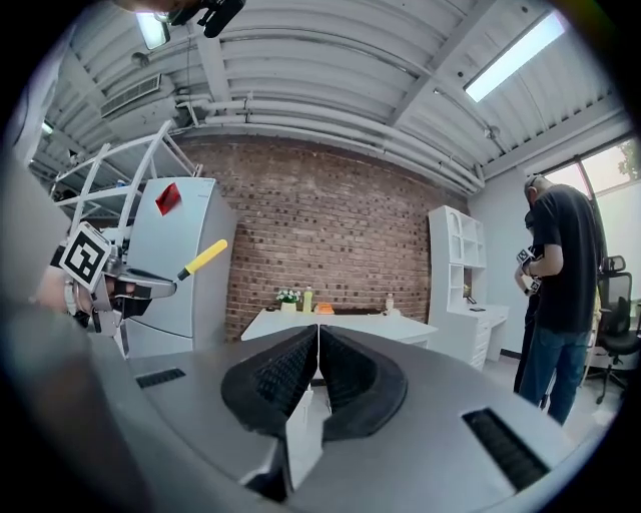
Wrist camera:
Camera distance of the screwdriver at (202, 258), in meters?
It's 0.248 m away.
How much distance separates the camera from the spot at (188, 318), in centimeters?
Estimated at 56.8 cm.
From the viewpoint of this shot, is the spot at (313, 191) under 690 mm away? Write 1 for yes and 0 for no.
0
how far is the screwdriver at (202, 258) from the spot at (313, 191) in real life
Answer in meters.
1.334 m or so.
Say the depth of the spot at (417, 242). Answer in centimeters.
Depth: 159.0 cm.
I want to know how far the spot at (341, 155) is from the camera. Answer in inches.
Estimated at 60.5 in.
